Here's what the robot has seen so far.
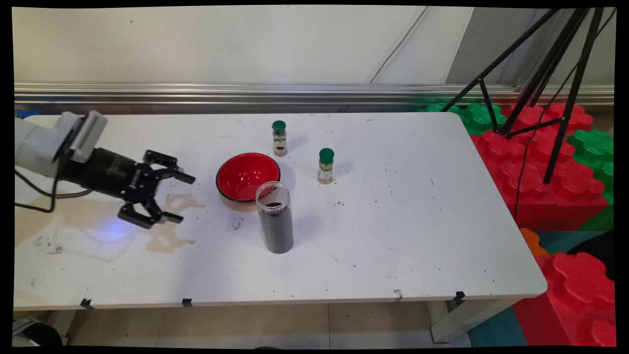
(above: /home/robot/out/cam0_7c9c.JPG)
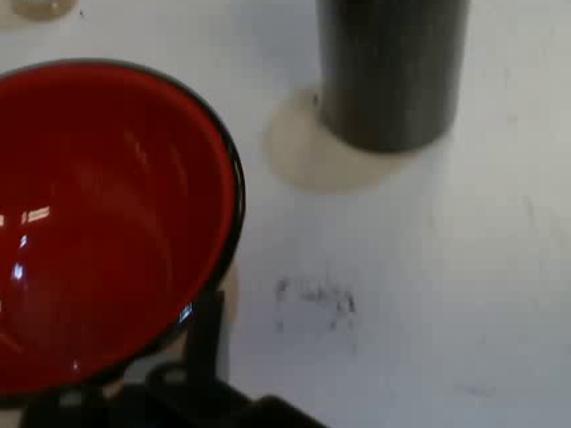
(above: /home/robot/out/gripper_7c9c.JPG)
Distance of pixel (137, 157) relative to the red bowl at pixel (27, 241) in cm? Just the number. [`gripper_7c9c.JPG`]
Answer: 6.3
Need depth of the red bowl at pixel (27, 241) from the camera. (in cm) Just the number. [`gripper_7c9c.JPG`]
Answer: 36.5
